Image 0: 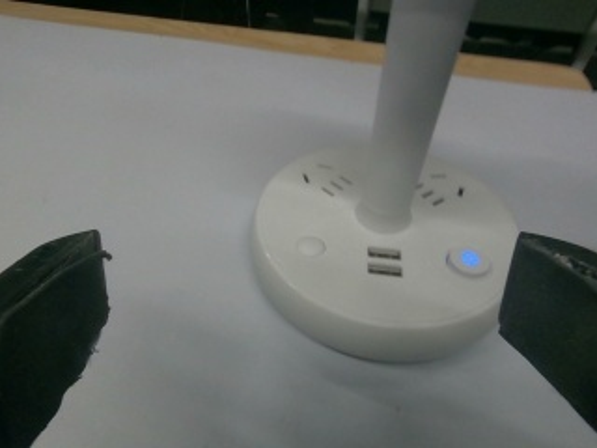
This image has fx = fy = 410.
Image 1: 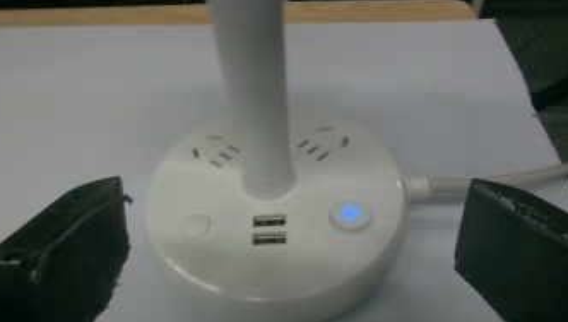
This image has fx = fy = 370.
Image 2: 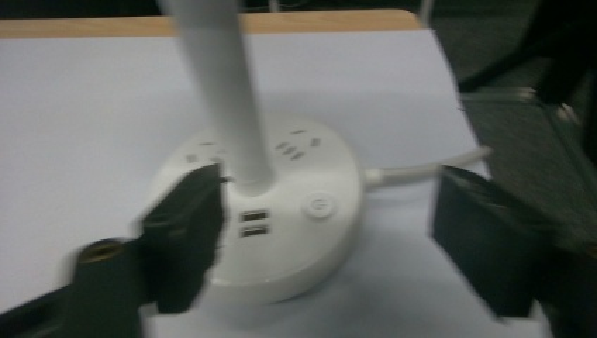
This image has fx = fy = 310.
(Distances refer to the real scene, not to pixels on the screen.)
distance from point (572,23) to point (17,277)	140.2 cm
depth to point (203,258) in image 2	7.5 cm
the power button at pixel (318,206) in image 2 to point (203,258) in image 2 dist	8.7 cm
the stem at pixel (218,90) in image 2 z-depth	11.5 cm
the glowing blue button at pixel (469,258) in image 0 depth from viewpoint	17.1 cm
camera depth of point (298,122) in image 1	20.0 cm
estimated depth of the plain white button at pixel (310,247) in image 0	17.4 cm
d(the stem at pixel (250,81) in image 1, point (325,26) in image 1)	24.1 cm
